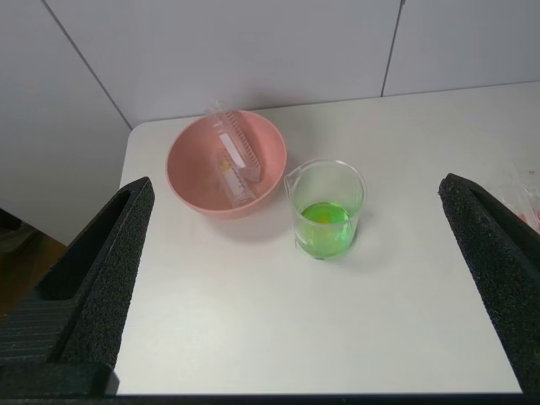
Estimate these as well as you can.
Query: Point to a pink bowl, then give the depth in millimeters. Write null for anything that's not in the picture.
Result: <183, 185>, 472 millimetres
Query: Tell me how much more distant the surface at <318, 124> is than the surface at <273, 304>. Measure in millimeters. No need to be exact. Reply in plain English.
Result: Just about 112 millimetres.
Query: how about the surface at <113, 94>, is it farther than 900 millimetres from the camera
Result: Nope
